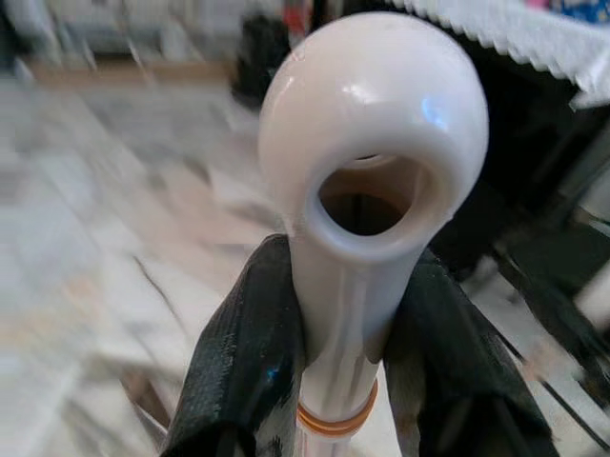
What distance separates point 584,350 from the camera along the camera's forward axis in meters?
0.748

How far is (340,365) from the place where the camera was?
8.1 centimetres

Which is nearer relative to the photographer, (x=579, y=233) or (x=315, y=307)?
(x=315, y=307)

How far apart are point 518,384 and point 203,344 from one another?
0.051 metres

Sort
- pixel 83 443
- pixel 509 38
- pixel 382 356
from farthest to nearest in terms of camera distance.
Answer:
pixel 509 38, pixel 83 443, pixel 382 356

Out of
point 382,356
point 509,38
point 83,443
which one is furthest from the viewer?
point 509,38

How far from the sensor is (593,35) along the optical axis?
903 mm

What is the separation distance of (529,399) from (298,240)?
44mm

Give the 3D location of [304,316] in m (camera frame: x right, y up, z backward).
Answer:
(-0.001, -0.017, -0.073)

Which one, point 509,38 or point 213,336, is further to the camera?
point 509,38

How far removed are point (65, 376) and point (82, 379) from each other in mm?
38

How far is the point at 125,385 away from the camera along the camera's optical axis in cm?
85.0

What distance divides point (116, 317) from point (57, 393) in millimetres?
196

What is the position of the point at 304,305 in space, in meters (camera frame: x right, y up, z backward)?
(-0.001, -0.014, -0.071)

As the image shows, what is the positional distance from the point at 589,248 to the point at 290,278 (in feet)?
3.344

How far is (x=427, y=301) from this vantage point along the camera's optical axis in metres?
0.070

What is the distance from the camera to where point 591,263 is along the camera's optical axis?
33.02 inches

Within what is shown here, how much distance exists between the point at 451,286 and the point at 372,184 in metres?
0.026

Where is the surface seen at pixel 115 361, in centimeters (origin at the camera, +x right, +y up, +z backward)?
(-44.2, -30.6, -88.4)

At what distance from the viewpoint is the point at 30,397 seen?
2.664ft

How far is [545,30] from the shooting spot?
3.305 ft

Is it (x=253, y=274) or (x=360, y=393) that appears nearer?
(x=253, y=274)

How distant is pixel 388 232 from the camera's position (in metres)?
0.061
